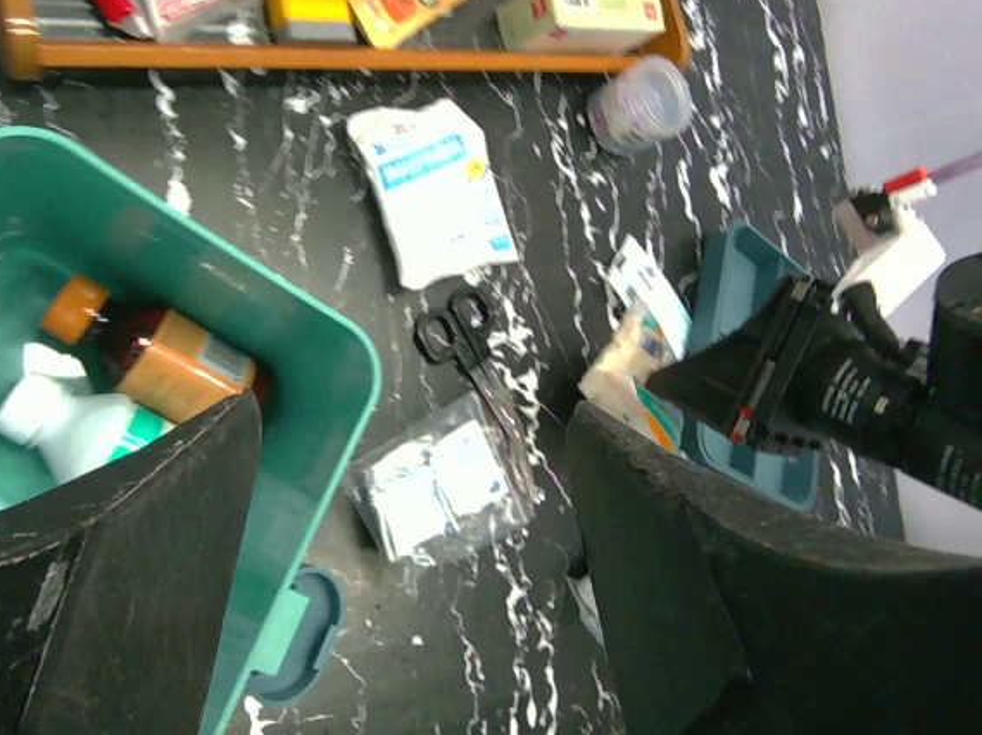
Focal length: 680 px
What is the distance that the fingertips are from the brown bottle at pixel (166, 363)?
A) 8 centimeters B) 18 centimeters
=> B)
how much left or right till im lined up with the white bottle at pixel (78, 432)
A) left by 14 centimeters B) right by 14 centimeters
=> A)
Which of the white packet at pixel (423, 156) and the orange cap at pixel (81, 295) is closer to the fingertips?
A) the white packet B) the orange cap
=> B)
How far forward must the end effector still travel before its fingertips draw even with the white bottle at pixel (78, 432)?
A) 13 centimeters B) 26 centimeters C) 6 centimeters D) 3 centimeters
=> C)
